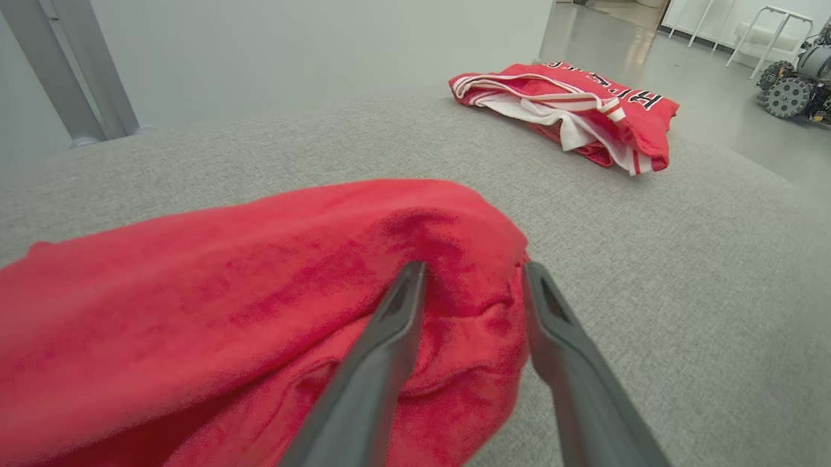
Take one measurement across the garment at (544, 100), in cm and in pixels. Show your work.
Real size ≈ 19.6 cm
Endpoints: (466, 73), (667, 142)
Size in pixels = √((667 − 466)² + (142 − 73)²) = 213 px
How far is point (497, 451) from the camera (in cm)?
13.0
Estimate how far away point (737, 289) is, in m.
0.23
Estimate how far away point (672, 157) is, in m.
0.35
